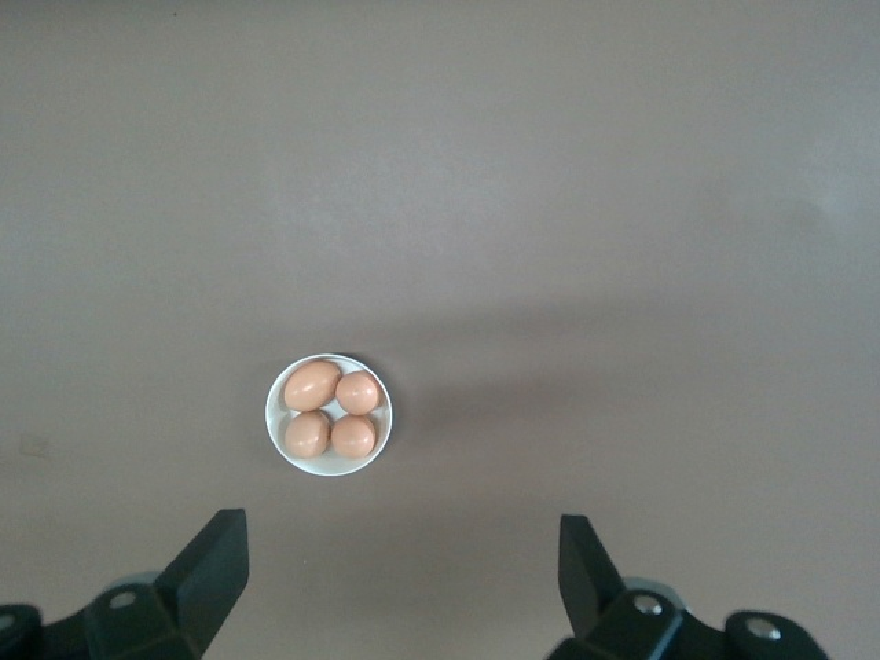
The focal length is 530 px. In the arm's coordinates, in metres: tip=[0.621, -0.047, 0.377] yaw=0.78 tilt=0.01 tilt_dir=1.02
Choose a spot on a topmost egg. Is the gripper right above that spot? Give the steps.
Topmost egg: pixel (310, 388)
Where the gripper would land: (424, 348)
Gap right in the image ≈ -0.109 m
Gap up in the image ≈ -0.031 m
Image right, in the arm's axes = (cos(yaw), sin(yaw)) = (cos(0.78), sin(0.78)) = (0.711, 0.703)
Image up, in the arm's axes = (-sin(yaw), cos(yaw)) = (-0.703, 0.711)
Move = gap right · image right + gap up · image up = -0.109 · (0.711, 0.703) + (-0.031) · (-0.703, 0.711) = (-0.056, -0.099) m
Target = tip + move = (0.621, -0.047) + (-0.056, -0.099) = (0.565, -0.146) m
Distance to move = √((-0.056)² + (-0.099)²) = 0.114 m
Lined up (within 0.02 m)? 0.114 ≥ 0.02, so no
